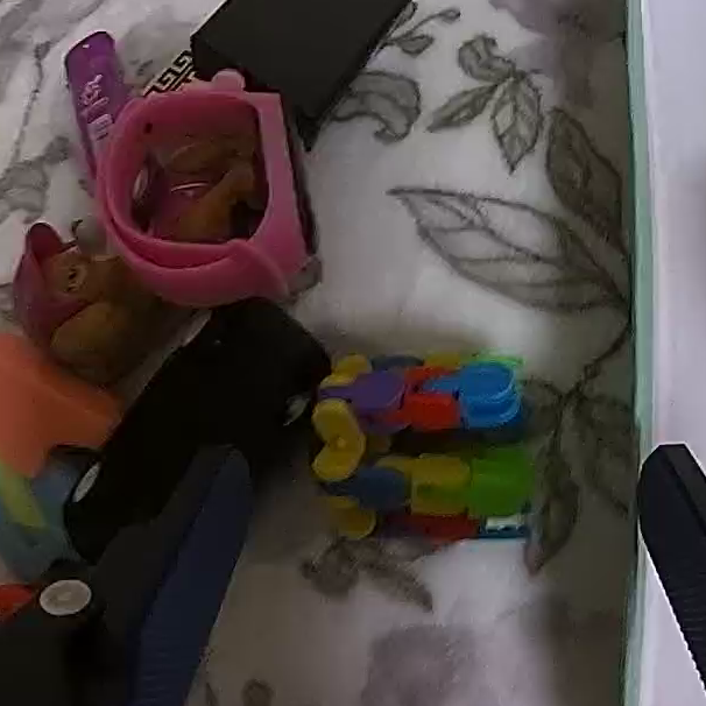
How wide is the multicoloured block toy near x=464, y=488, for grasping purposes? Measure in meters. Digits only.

0.04

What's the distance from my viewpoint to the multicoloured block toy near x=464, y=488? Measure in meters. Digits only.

0.13

